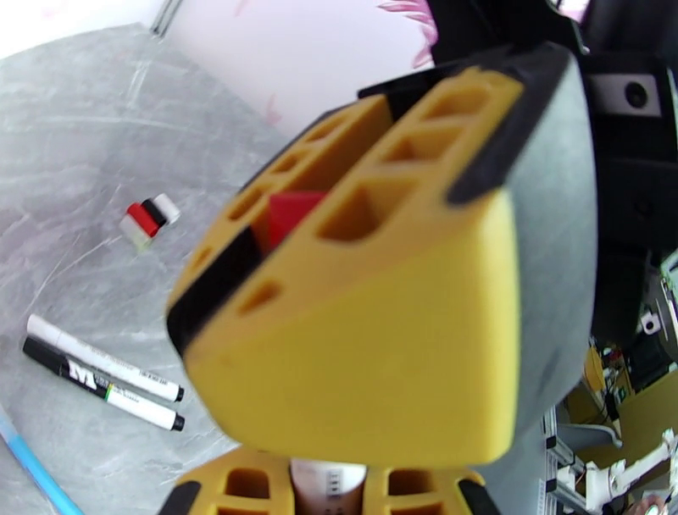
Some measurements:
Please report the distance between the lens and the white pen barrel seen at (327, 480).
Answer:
The range from the camera to the white pen barrel seen at (327, 480) is 5.8 cm.
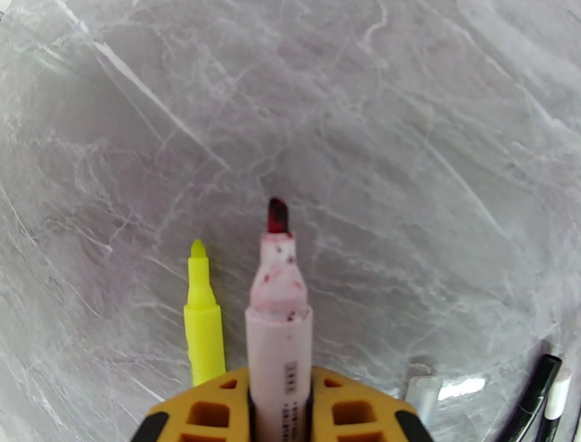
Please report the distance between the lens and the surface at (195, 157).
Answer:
The range from the camera to the surface at (195, 157) is 12.2 cm.
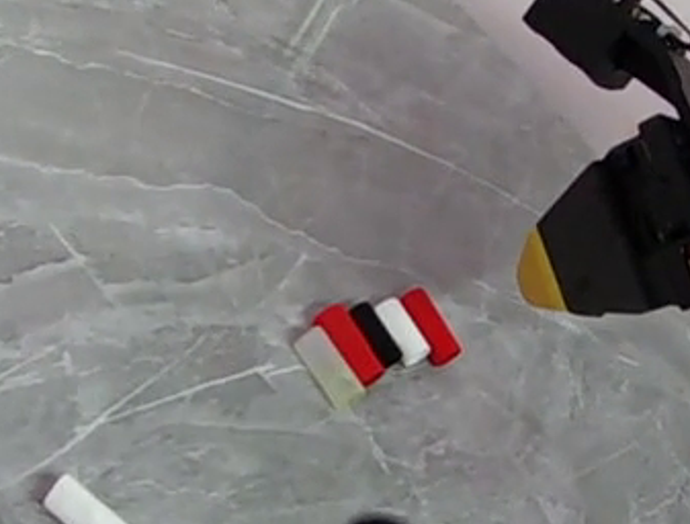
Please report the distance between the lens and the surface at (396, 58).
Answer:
The range from the camera to the surface at (396, 58) is 59.5 cm.
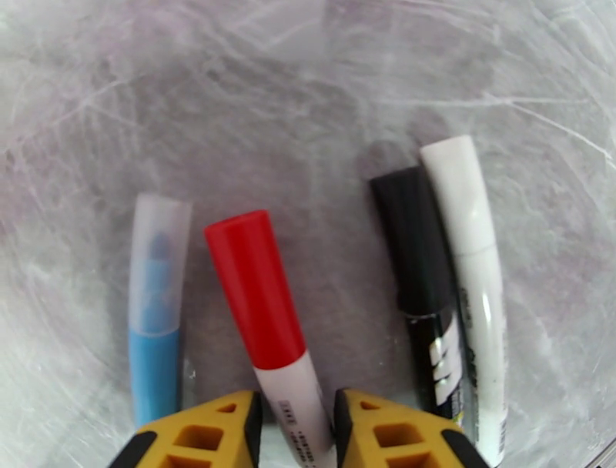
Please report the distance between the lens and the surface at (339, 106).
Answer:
The range from the camera to the surface at (339, 106) is 8.3 cm.
